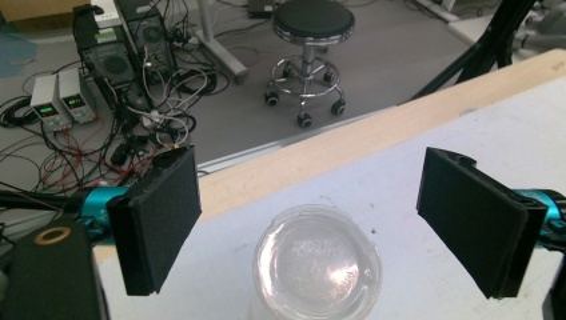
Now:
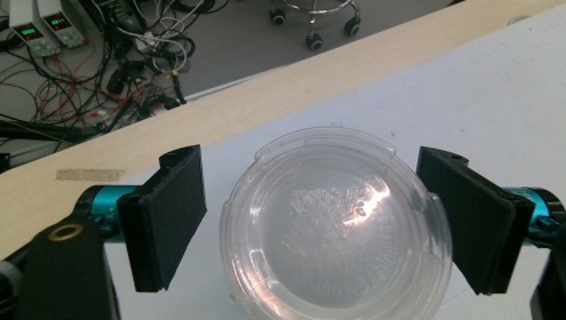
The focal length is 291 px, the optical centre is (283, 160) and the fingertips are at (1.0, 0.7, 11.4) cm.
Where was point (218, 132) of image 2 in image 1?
[223, 204]
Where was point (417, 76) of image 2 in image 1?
[389, 157]
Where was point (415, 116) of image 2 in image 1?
[389, 190]
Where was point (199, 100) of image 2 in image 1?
[207, 176]
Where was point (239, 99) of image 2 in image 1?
[242, 175]
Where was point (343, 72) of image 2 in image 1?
[329, 154]
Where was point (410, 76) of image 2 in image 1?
[384, 157]
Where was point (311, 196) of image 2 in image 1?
[304, 245]
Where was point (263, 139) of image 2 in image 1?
[263, 210]
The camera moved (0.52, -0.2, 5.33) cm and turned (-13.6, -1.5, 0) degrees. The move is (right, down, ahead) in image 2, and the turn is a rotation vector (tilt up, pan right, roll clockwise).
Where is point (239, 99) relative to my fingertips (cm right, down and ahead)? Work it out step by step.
In image 1: (242, 175)
Lens distortion: small
Without the rotation = (242, 175) rotated by (13.6, 1.5, 0) degrees = (249, 105)
Disparity in x = 249 - 239 = 10 px
Pixels from centre = 249 - 283 = -34 px
Depth = (focal length · move right - pixels from centre · move ahead) / disparity = (291 · 0.52 - (-34) · 5.33) / 10 = (151.32 - (-181.22)) / 10 = 332.54 / 10 = 33.3 cm
Right of the camera = (x - centre x) · depth / focal length = (239 - 283) · 33.3 / 291 = -5.0 cm
Down from the camera = (y - centre y) · depth / focal length = (99 - 160) · 33.3 / 291 = -7.0 cm
From the fingertips = (right, down, depth) - fingertips = (-5.0, -7.0, 33.3) - (1.0, 0.7, 11.4) = (-6.0, -7.7, 21.9) cm
Between the fingers? no
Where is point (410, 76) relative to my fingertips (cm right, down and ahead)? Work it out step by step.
In image 1: (384, 157)
Lens distortion: small
Without the rotation = (384, 157) rotated by (13.6, 1.5, 0) degrees = (396, 86)
Disparity in x = 396 - 410 = -14 px
Pixels from centre = 396 - 283 = 113 px
Depth = (focal length · move right - pixels from centre · move ahead) / disparity = (291 · 0.52 - 113 · 5.33) / (-14) = (151.32 - 602.29) / (-14) = -450.97 / (-14) = 32.2 cm
Right of the camera = (x - centre x) · depth / focal length = (410 - 283) · 32.2 / 291 = 14.1 cm
Down from the camera = (y - centre y) · depth / focal length = (76 - 160) · 32.2 / 291 = -9.3 cm
From the fingertips = (right, down, depth) - fingertips = (14.1, -9.3, 32.2) - (1.0, 0.7, 11.4) = (13.1, -10.0, 20.8) cm
Between the fingers? no
